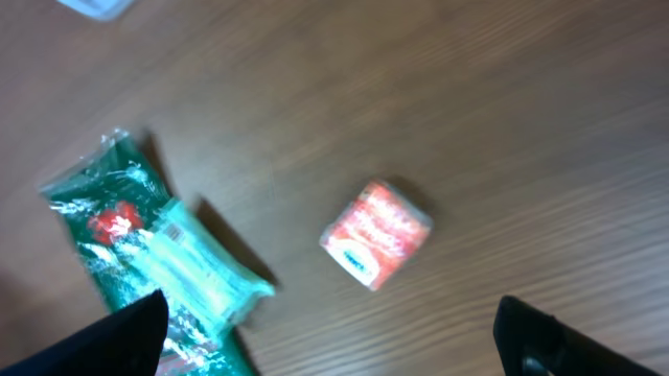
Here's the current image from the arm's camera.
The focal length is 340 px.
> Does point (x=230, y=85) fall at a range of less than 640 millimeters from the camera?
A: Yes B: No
A
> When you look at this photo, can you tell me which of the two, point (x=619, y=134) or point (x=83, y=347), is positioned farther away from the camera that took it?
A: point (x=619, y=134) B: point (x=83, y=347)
A
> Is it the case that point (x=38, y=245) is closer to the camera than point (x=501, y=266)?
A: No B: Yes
A
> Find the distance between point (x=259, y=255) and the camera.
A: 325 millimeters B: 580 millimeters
A
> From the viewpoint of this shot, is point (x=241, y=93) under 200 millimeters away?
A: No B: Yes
A
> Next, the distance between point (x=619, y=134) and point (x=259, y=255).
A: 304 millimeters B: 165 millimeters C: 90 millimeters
A
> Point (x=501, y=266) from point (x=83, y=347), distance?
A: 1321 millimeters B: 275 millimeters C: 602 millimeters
B
